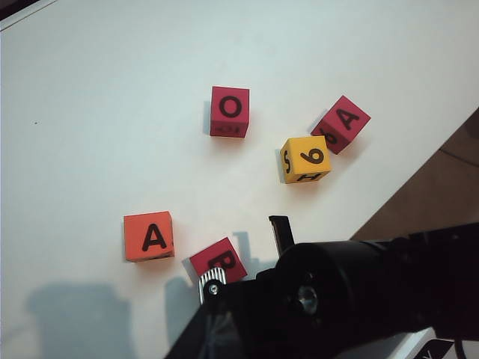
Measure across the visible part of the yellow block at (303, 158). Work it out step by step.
Physical size ≈ 6.6 cm
Edge pixels: (281, 161), (329, 156)
Size in pixels = √((329 − 281)² + (161 − 156)²) = 48 px
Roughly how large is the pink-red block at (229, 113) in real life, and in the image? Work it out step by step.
Physical size ≈ 6.6 cm
Edge pixels: (228, 136), (231, 87)
Size in pixels = √((231 − 228)² + (136 − 87)²) = 49 px
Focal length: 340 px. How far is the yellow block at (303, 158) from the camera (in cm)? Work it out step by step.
Distance = focal length × physical size / size in pixels = 340 × 6.6 / 48 = 46.8 cm
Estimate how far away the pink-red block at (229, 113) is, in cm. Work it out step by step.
Distance = focal length × physical size / size in pixels = 340 × 6.6 / 49 = 45.8 cm
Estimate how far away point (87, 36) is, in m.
0.509
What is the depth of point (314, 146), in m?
0.449
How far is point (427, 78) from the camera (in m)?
0.562
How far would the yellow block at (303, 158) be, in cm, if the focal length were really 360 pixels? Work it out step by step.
Distance = focal length × physical size / size in pixels = 360 × 6.6 / 48 = 49.5 cm
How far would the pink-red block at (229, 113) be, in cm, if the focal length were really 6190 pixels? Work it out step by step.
Distance = focal length × physical size / size in pixels = 6190 × 6.6 / 49 = 833.8 cm
